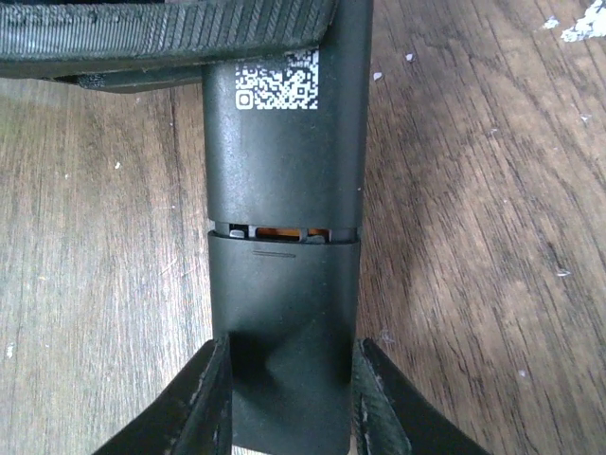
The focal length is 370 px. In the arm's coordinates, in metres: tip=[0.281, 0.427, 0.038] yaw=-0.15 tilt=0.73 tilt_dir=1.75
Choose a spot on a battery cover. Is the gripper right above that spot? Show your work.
Battery cover: pixel (284, 313)
Spot straight below the gripper: (307, 360)
Offset right in the picture ≈ -0.003 m
Offset up in the picture ≈ 0.013 m
Picture right, in the arm's axes = (cos(yaw), sin(yaw)) = (cos(-0.15), sin(-0.15)) = (0.989, -0.149)
Picture up, in the arm's axes = (-sin(yaw), cos(yaw)) = (0.149, 0.989)
Move = offset right × picture right + offset up × picture up = -0.003 × (0.989, -0.149) + 0.013 × (0.149, 0.989) = (-0.001, 0.013) m
Goal = tip + move = (0.281, 0.427) + (-0.001, 0.013) = (0.280, 0.440) m
Distance to move = √((-0.001)² + 0.013²) = 0.013 m
Lined up (within 0.02 m)? 0.013 < 0.02, so yes
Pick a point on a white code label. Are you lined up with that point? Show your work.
White code label: pixel (276, 80)
Spot straight below the gripper: (307, 360)
Offset right in the picture ≈ 0.002 m
Offset up in the picture ≈ 0.061 m
Picture right, in the arm's axes = (cos(yaw), sin(yaw)) = (cos(-0.15), sin(-0.15)) = (0.989, -0.149)
Picture up, in the arm's axes = (-sin(yaw), cos(yaw)) = (0.149, 0.989)
Move = offset right × picture right + offset up × picture up = 0.002 × (0.989, -0.149) + 0.061 × (0.149, 0.989) = (0.011, 0.060) m
Goal = tip + move = (0.281, 0.427) + (0.011, 0.060) = (0.292, 0.487) m
Distance to move = √(0.011² + 0.060²) = 0.061 m
Lined up (within 0.02 m)? 0.061 ≥ 0.02, so no
